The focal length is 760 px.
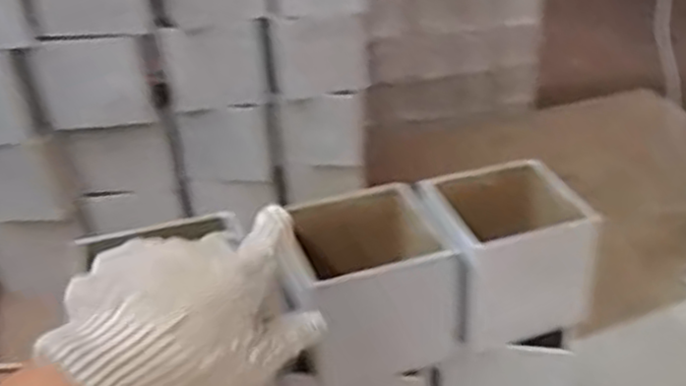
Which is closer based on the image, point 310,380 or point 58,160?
point 310,380

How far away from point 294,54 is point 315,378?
0.546 metres

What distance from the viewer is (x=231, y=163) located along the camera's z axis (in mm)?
1084

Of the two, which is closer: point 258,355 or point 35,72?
point 258,355

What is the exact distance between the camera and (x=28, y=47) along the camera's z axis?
950 millimetres

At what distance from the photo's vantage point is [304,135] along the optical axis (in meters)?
1.093

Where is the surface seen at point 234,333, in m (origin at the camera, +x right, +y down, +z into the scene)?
(-0.051, 0.070, 0.392)

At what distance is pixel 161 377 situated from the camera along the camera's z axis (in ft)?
1.252

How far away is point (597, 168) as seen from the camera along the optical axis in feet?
4.477

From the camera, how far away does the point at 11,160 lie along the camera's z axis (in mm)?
1006

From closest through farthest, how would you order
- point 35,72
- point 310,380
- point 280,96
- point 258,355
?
point 258,355 → point 310,380 → point 35,72 → point 280,96

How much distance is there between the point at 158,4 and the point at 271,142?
219 mm

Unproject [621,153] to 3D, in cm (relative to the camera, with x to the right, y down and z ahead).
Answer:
(52.6, -7.9, 138.4)

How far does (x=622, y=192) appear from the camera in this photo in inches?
50.23

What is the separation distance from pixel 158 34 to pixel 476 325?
572 millimetres

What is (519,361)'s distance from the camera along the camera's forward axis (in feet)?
2.089

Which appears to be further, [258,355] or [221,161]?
[221,161]

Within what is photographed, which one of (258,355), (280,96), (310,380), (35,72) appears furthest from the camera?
(280,96)

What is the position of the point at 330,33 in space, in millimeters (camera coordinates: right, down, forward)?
(-10, -205, 1034)

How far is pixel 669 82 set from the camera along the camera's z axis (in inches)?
56.05

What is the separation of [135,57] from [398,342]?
1.808ft

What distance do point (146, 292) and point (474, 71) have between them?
1692mm

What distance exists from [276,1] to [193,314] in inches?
26.61
